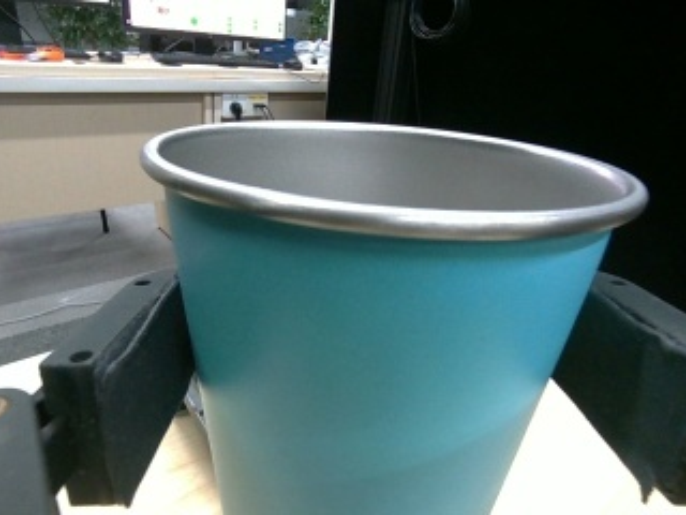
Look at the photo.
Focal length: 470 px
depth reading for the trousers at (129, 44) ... not in this picture
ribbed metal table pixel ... ribbed metal table not found
depth of the teal cup at (384, 344) ... 6 centimeters
